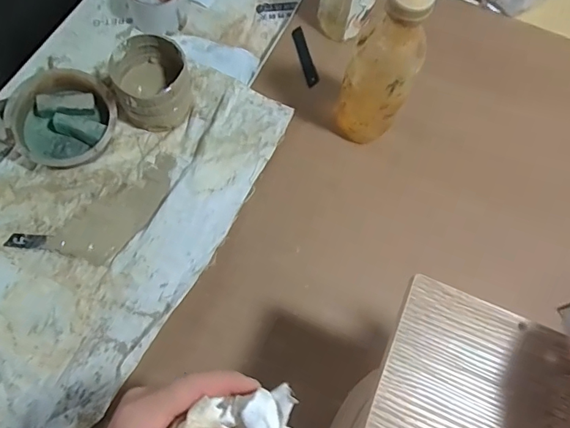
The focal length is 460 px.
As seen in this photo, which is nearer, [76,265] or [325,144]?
[76,265]

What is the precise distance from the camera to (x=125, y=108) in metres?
0.570

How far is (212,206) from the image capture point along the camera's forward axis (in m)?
0.542

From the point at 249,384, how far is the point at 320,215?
0.912 ft

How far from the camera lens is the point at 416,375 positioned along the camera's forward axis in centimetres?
31.0

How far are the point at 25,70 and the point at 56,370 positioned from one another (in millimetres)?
404

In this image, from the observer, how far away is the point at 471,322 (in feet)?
1.075

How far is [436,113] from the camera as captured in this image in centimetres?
70.4

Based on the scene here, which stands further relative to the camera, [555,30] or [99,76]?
[555,30]

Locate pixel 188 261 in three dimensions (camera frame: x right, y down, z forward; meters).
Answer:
(-0.109, 0.053, 0.516)

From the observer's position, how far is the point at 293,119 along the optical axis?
59.0cm

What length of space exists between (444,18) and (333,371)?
1.629 ft

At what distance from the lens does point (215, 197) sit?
546mm

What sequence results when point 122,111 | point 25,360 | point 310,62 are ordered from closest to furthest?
point 25,360
point 122,111
point 310,62

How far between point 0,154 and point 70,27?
0.214 m

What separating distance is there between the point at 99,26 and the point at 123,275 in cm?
38.4

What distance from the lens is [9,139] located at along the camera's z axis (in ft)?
1.754

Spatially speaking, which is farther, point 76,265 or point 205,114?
point 205,114

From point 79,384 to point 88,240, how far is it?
0.161m

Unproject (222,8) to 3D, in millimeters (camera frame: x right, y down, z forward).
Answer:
(-92, -299, 684)

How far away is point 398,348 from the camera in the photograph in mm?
314

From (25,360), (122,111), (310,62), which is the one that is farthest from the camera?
(310,62)

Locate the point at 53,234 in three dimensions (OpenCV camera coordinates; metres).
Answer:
(-0.272, 0.024, 0.527)
